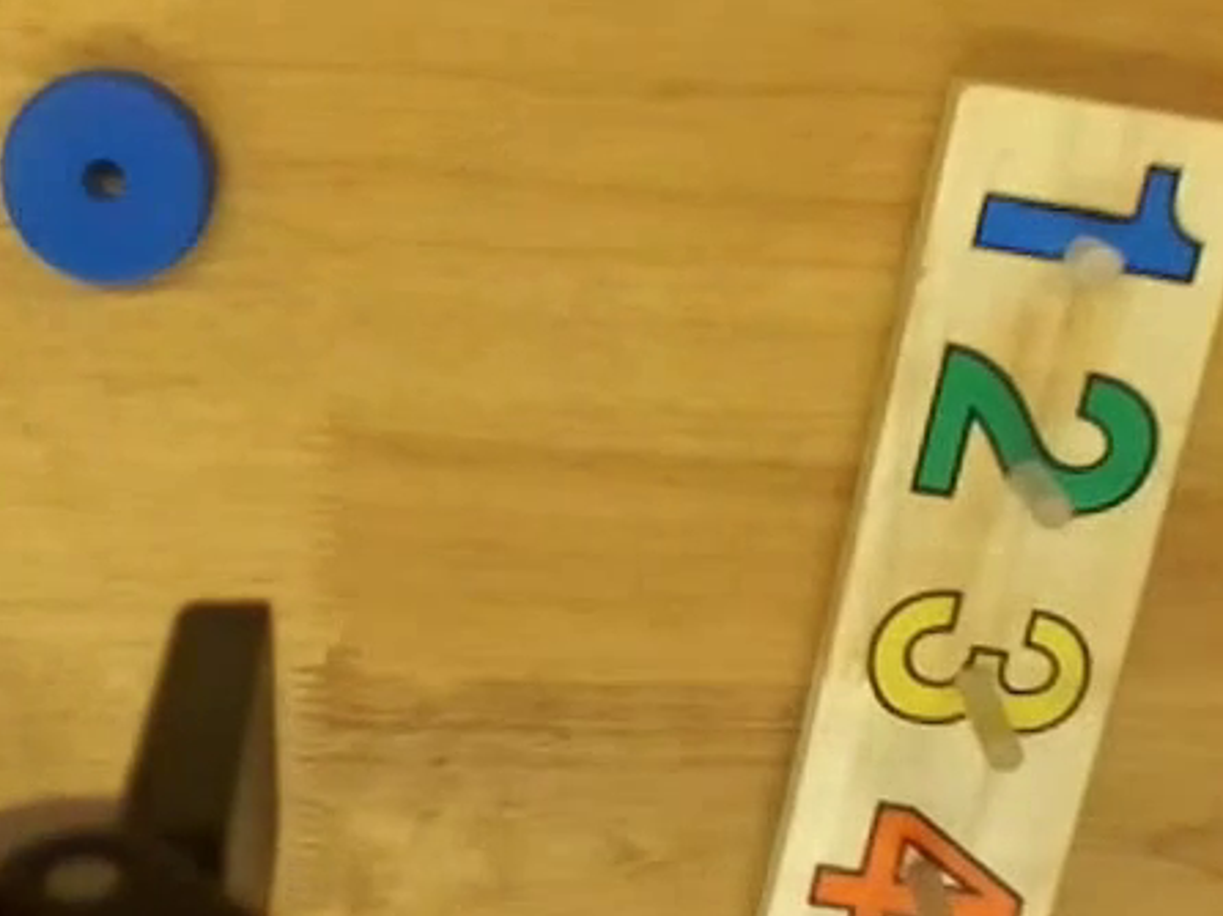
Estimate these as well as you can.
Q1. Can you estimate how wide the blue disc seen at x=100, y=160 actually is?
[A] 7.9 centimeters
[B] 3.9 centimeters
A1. B

